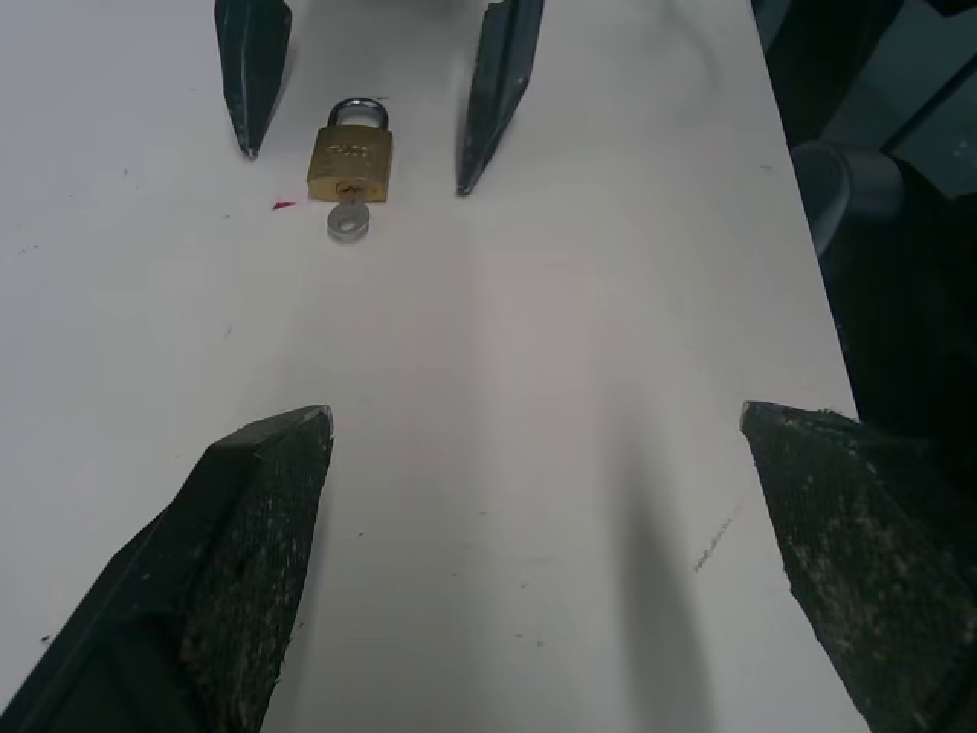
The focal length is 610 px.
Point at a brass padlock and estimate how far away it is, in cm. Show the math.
Position in the image: (351, 153)
Opposite edges: (314, 145), (391, 155)
Size in the image = sqrt((391 - 314)**2 + (155 - 145)**2) = 78 px
Physical size ~ 2.3 cm
Distance from the camera = focal length * physical size / size in the image = 610 * 2.3 / 78 = 18.0 cm
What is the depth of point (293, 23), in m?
0.22
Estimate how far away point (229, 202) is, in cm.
17.9
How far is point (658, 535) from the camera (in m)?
0.14
